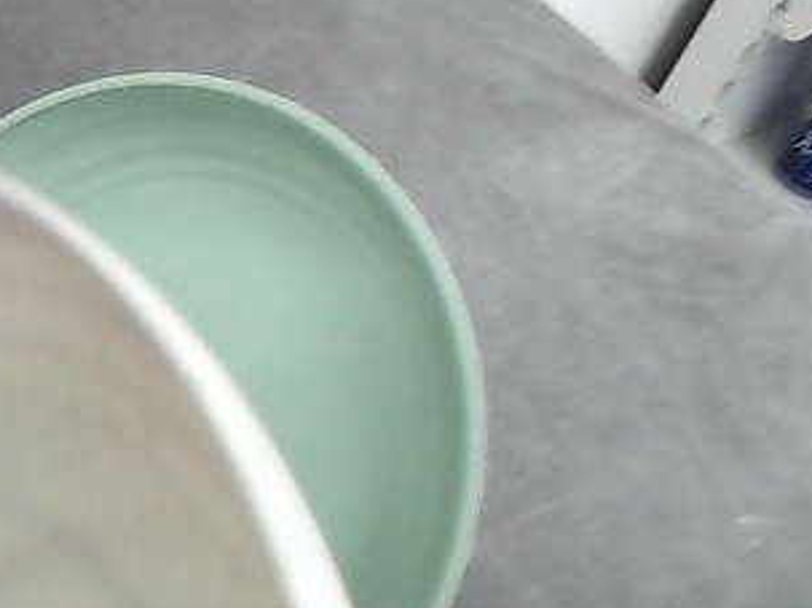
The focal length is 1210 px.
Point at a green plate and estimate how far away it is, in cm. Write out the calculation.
Pixel: (247, 207)
Edges: (110, 79), (470, 538)
Span in the image = sqrt((470 - 110)^2 + (538 - 79)^2) = 583 px
Actual span ≈ 15.8 cm
Depth = focal length * actual span / span in the image = 1210 * 15.8 / 583 = 32.8 cm
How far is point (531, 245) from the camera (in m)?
0.659
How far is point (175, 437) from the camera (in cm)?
16.1
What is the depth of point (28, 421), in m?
0.177
